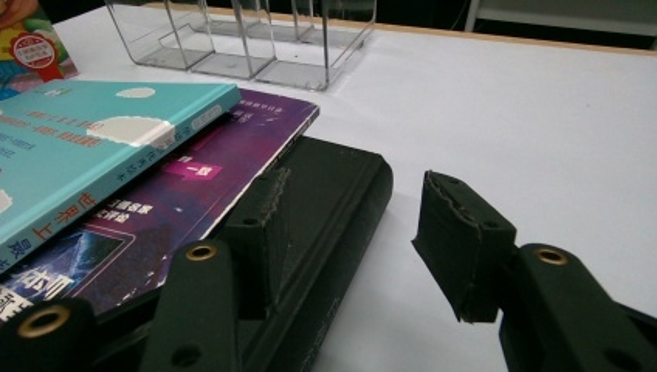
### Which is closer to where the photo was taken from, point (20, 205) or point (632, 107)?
point (20, 205)

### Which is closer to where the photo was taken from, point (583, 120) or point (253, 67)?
point (583, 120)

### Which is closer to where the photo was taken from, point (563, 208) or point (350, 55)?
point (563, 208)

